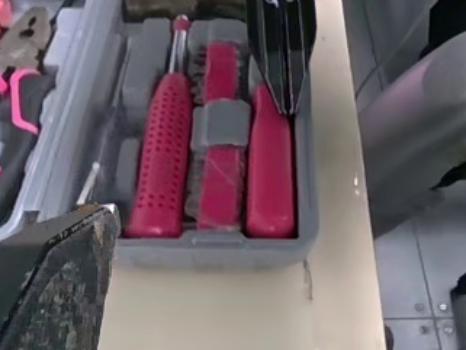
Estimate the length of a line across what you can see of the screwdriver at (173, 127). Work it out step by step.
True span ≈ 2.1 cm
Edges: (147, 125), (191, 129)
Span in pixels = √((191 - 147)² + (129 - 125)²) = 44 px
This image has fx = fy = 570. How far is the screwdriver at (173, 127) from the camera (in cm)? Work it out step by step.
Depth = focal length × true span / span in pixels = 570 × 2.1 / 44 = 27.2 cm
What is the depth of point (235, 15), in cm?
33.6
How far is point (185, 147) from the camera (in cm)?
27.2
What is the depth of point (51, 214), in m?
0.239
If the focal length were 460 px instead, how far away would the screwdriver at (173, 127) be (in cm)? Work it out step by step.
Depth = focal length × true span / span in pixels = 460 × 2.1 / 44 = 22.0 cm
